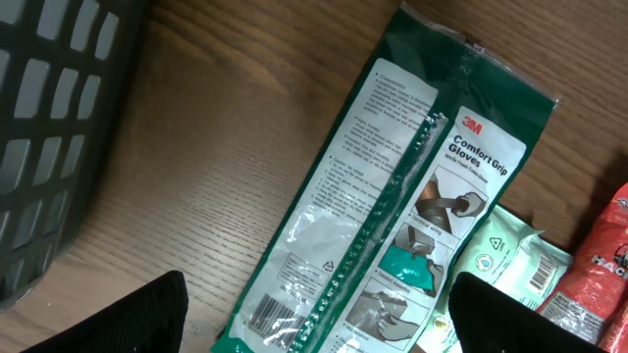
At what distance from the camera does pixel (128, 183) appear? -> About 241 millimetres.
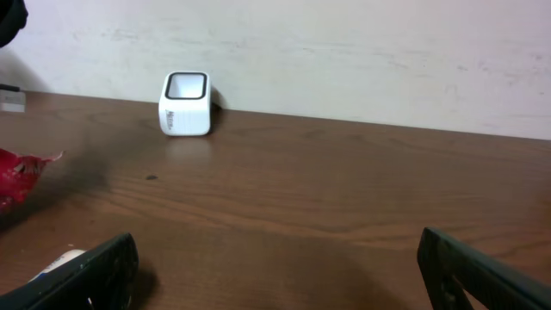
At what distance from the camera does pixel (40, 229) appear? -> About 308 millimetres.
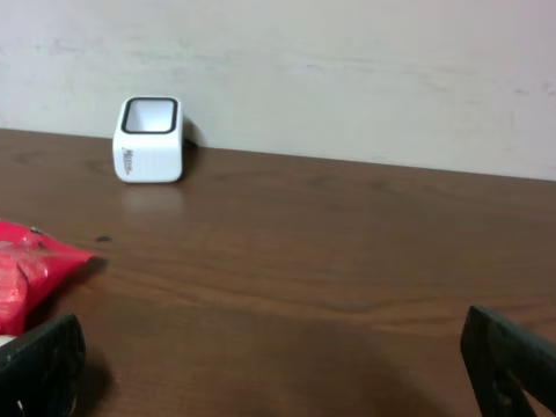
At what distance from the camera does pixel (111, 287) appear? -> About 331 millimetres.
